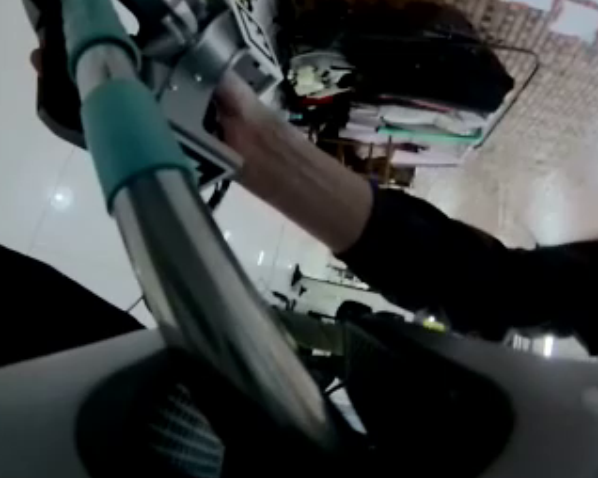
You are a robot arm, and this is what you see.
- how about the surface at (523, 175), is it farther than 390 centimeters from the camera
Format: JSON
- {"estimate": false}
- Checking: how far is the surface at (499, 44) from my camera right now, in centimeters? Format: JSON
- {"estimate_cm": 103.3}
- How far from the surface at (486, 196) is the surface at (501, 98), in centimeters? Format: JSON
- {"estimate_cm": 213.6}
